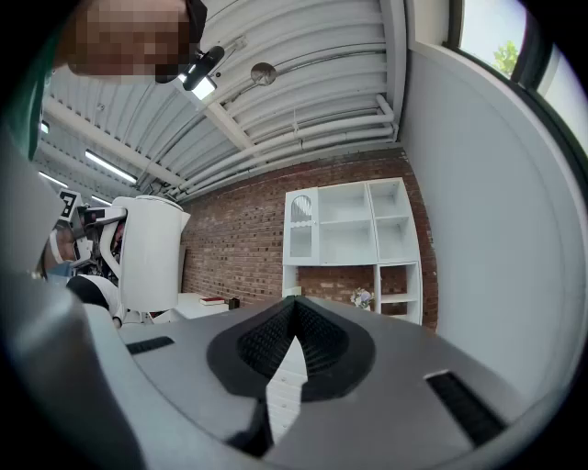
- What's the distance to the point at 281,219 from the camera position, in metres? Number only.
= 1.635
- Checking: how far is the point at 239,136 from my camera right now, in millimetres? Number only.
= 1583
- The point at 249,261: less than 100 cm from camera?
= No
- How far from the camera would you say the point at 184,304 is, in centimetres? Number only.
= 127.1
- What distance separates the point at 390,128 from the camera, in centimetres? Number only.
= 108.5
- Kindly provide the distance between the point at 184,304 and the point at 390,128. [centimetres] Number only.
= 304.3
